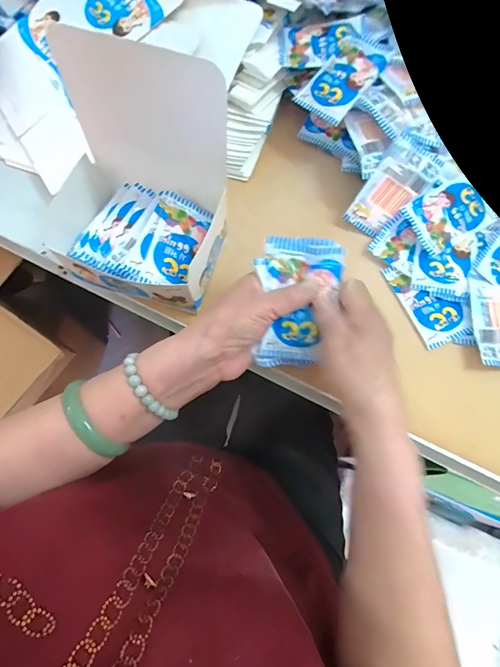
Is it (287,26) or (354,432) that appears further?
(287,26)

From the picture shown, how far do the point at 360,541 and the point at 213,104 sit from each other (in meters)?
0.355

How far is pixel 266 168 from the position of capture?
460 millimetres

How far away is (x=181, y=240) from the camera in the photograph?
367mm

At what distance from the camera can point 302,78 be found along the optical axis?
46.1cm

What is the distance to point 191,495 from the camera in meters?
0.340

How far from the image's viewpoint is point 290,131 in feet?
1.571

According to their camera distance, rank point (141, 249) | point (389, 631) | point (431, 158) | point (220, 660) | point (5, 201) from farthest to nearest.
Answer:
point (5, 201)
point (431, 158)
point (141, 249)
point (389, 631)
point (220, 660)

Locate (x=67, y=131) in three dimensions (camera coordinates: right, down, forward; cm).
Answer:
(-24.0, -26.5, 47.1)

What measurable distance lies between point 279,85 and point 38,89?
30.4 cm

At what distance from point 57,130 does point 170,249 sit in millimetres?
265

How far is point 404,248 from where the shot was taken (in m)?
0.413

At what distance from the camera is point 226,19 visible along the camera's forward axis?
424mm

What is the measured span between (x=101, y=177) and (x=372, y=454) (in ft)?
1.212

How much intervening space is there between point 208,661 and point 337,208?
42.9 centimetres

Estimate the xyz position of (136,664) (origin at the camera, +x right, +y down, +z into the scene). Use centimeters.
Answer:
(-5.9, 17.2, 18.6)

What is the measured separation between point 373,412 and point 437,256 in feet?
0.770

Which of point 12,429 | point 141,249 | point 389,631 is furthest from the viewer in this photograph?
point 141,249

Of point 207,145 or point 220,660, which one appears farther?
point 207,145

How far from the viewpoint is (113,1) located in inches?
17.54

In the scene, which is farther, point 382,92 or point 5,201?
point 5,201

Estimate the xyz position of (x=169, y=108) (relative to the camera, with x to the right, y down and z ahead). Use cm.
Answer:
(-6.6, -18.6, 29.7)

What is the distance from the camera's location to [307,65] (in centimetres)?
42.9
